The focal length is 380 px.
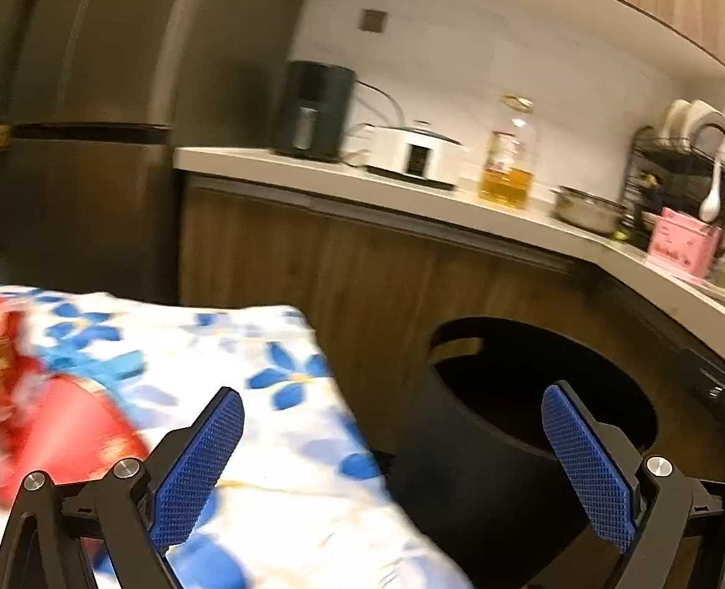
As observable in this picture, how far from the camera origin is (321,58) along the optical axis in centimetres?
116.6

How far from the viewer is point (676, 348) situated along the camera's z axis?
0.421m

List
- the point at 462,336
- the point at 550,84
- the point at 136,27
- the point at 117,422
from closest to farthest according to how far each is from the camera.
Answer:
the point at 117,422
the point at 462,336
the point at 136,27
the point at 550,84

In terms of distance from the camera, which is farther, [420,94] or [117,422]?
[420,94]

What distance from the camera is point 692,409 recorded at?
352 millimetres

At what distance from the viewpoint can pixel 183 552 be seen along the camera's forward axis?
0.515ft

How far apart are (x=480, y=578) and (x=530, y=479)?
14.5 cm

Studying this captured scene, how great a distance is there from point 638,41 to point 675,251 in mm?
863

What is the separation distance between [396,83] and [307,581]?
1.345 m

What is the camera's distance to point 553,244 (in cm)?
72.0

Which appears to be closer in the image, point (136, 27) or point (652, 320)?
point (652, 320)

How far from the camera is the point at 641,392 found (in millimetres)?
281

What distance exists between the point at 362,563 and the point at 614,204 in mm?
1178

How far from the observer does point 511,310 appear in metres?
0.801

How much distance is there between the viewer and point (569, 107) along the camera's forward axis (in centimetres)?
109.7

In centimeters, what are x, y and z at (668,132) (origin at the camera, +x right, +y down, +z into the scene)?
(96.7, -51.9, 83.4)

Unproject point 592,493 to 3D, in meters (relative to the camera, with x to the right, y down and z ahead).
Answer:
(0.056, 0.050, 0.072)

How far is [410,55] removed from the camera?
3.697 ft

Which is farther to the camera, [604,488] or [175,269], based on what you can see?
[175,269]

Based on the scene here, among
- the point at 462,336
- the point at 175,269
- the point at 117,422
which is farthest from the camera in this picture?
the point at 175,269

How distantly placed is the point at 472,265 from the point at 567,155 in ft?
2.505

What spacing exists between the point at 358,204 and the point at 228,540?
688mm

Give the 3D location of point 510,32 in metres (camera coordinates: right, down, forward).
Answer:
(0.507, -0.936, 1.039)
